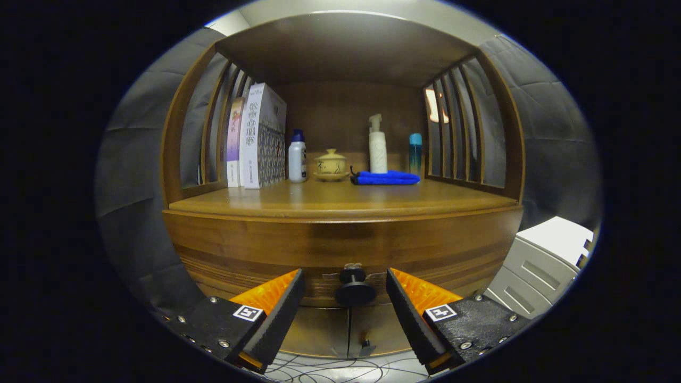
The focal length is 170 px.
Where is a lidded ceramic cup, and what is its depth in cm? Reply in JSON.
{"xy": [331, 163], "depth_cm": 36.8}
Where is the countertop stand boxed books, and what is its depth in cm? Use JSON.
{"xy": [260, 135], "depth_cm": 28.3}
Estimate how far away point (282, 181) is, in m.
0.412
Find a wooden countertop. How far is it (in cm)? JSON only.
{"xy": [341, 200], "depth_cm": 21.0}
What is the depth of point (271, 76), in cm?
34.9
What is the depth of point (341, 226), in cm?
15.9
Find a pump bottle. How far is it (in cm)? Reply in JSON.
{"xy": [378, 144], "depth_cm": 39.9}
